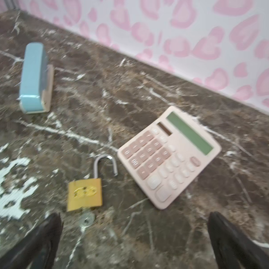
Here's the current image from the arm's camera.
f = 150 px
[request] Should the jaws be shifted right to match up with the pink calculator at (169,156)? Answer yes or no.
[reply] Yes.
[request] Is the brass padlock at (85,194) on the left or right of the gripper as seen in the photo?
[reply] Left.
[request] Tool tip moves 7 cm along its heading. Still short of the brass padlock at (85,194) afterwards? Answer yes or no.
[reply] Yes.
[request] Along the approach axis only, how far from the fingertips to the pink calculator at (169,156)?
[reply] 15.6 cm.
